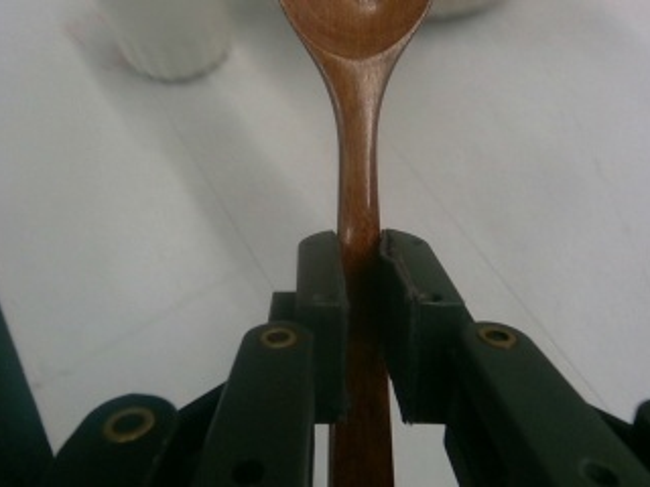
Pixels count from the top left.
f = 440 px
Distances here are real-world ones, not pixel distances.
From the spot at pixel (181, 191) to the spot at pixel (118, 421) it is 18 cm.
The spot at pixel (212, 70) appears at a camera distance of 25 cm.
The spot at pixel (181, 191) has a depth from the camera of 22 cm.
In camera coordinates, the spot at pixel (380, 283) has a depth of 9 cm.
The straight-line distance between the spot at pixel (112, 165) and the spot at pixel (258, 226) is 8 cm.
Relative to the spot at pixel (118, 421), the spot at pixel (334, 70) is further back by 4 cm.
The spot at pixel (112, 165) is at a depth of 22 cm.
The actual distance between the spot at pixel (212, 70) and the spot at pixel (334, 70) is close to 17 cm.
